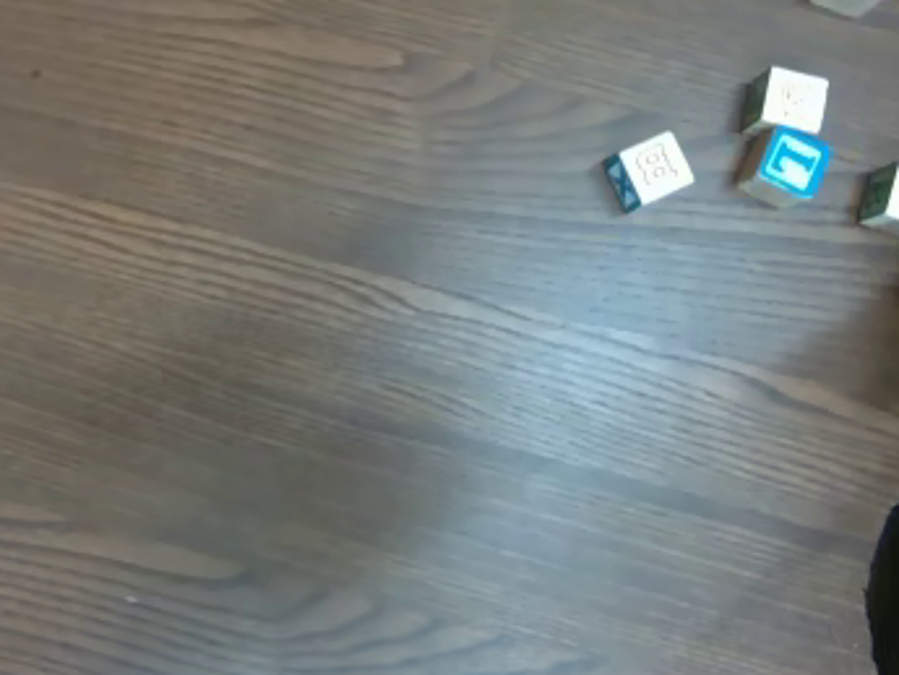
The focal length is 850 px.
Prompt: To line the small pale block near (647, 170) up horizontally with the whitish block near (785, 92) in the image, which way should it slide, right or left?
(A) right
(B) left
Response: A

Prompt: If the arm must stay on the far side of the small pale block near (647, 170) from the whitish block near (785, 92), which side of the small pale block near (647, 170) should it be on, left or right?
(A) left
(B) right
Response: A

